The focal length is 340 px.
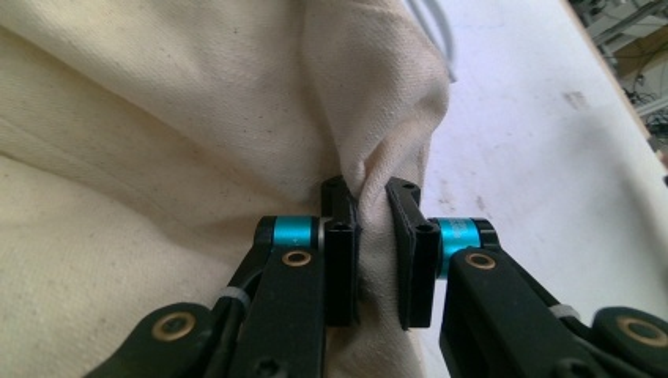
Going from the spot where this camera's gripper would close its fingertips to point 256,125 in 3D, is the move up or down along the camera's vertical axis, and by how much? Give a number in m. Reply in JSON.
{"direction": "up", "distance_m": 0.031}

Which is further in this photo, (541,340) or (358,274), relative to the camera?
(358,274)

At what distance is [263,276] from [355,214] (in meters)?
0.03

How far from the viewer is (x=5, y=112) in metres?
0.11

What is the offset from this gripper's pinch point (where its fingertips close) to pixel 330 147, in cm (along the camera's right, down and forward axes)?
(-1.1, -2.4, 2.3)

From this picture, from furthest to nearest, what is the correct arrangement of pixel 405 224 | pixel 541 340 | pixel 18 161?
pixel 18 161 → pixel 405 224 → pixel 541 340

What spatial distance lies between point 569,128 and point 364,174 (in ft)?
1.04

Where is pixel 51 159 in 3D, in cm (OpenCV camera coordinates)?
(-9.2, -0.9, 11.0)

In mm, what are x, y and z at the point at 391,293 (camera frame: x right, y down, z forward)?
(15, 27, 89)

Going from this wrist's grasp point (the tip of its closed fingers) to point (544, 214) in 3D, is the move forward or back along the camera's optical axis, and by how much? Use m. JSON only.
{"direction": "forward", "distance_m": 0.139}

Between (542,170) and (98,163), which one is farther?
(542,170)

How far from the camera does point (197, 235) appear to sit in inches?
4.29

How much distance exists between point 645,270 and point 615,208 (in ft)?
0.19

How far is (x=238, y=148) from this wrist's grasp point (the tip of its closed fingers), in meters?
0.05

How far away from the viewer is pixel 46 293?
102 mm

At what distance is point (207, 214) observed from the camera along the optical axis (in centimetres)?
11.3

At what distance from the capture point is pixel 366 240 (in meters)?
0.09

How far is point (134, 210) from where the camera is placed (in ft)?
0.33

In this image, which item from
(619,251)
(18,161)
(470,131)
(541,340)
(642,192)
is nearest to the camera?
(541,340)

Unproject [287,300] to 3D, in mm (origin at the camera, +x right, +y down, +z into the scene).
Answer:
(-8, 20, 60)

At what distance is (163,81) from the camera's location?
0.10m

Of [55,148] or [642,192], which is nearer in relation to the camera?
[55,148]

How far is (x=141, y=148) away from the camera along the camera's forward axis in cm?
10.6

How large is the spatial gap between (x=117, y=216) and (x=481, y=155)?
218 millimetres

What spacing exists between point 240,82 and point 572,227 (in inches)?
10.65

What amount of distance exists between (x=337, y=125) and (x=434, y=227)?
0.06 meters

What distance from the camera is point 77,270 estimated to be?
0.11 meters
